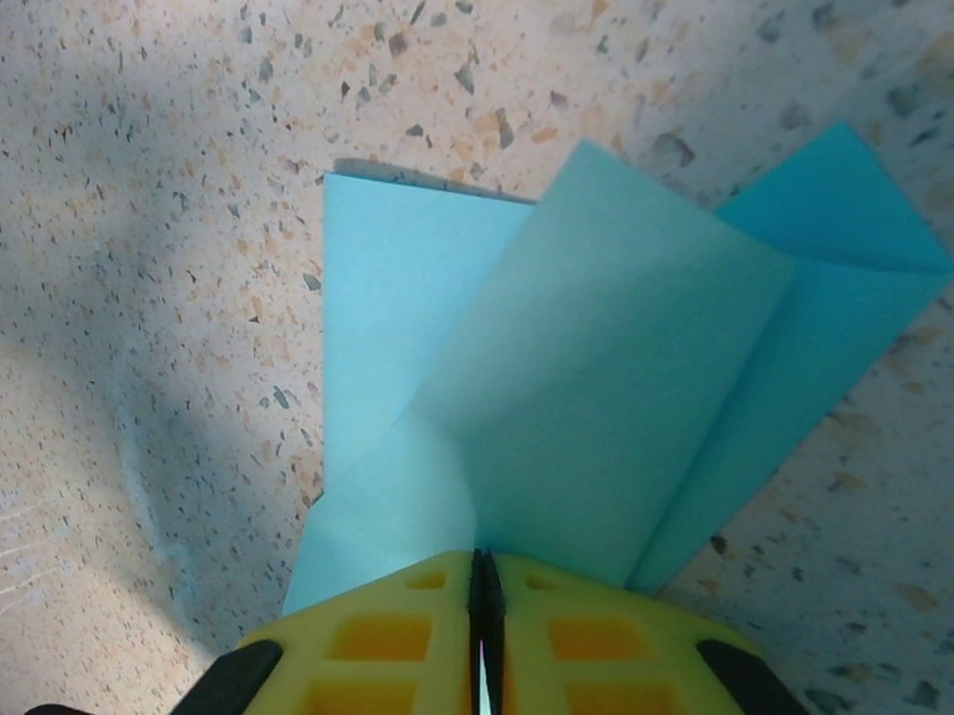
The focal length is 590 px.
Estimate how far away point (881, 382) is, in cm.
5.6
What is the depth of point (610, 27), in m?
0.063
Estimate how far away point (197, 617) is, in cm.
16.3
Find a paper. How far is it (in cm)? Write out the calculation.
Position in the image: (568, 380)
Endpoints: (599, 150), (627, 582)
Apparent size = √((627 − 599)² + (582 − 150)²) = 433 px
Physical size ≈ 5.5 cm
Distance from the camera = focal length × physical size ÷ apparent size = 590 × 5.5 ÷ 433 = 7.5 cm
